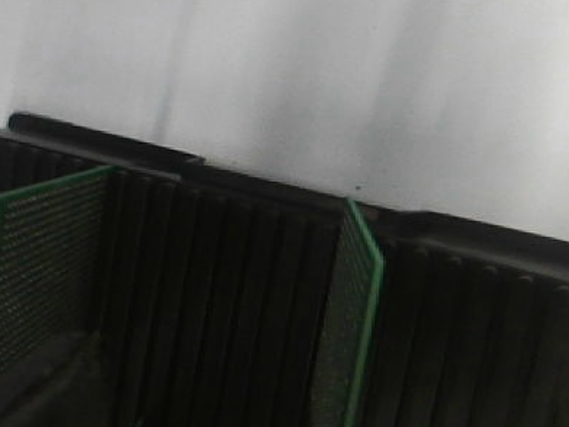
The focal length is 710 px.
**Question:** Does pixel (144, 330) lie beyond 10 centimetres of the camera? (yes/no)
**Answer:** yes

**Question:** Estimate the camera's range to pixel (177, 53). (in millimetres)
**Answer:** The depth is 272 millimetres.

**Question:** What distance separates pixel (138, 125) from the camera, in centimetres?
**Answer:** It's 27.8 centimetres away.

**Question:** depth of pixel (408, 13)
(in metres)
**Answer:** Estimated at 0.233 metres.

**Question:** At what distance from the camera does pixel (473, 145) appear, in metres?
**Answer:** Looks like 0.221 metres.

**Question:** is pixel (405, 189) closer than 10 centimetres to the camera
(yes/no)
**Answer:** no

